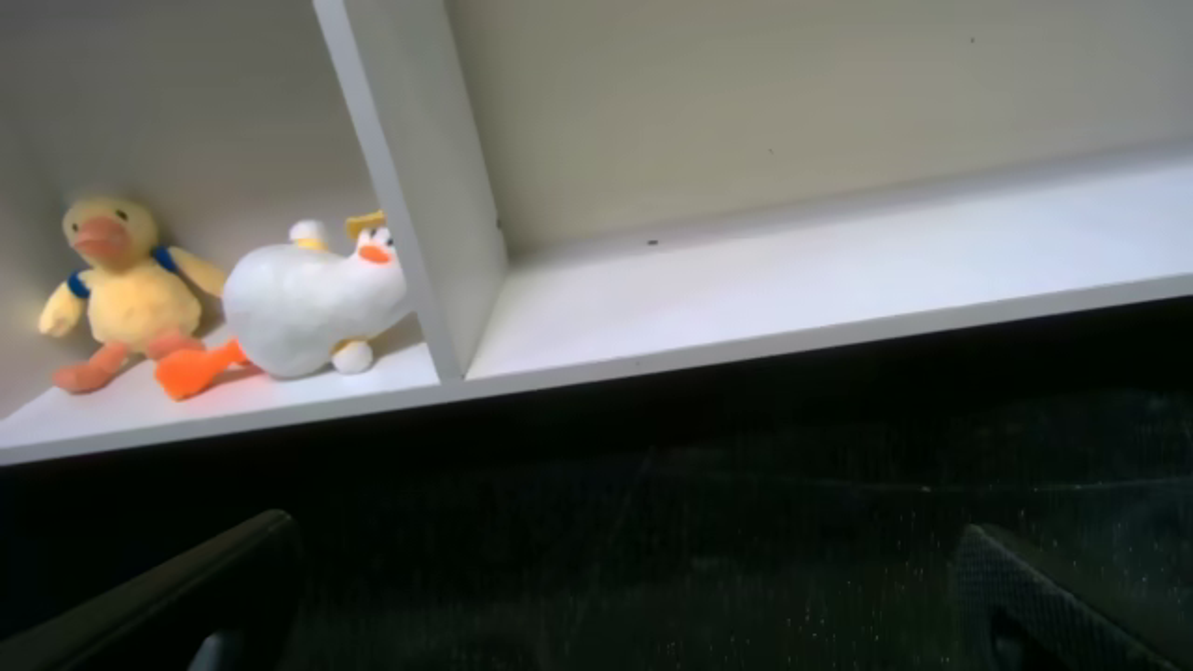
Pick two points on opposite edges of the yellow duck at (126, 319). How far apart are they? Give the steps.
Physical size ≈ 11.3 cm
Edge pixels: (114, 375), (151, 217)
Size in the image = √((151 − 114)² + (375 − 217)²) = 162 px
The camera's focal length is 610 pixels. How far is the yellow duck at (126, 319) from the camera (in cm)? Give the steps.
Distance from the camera = focal length × physical size ÷ size in the image = 610 × 11.3 ÷ 162 = 42.5 cm
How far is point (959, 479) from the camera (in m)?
0.316
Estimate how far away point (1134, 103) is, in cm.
44.2
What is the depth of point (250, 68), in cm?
40.5
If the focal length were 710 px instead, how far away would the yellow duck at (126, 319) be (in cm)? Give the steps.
Distance from the camera = focal length × physical size ÷ size in the image = 710 × 11.3 ÷ 162 = 49.5 cm
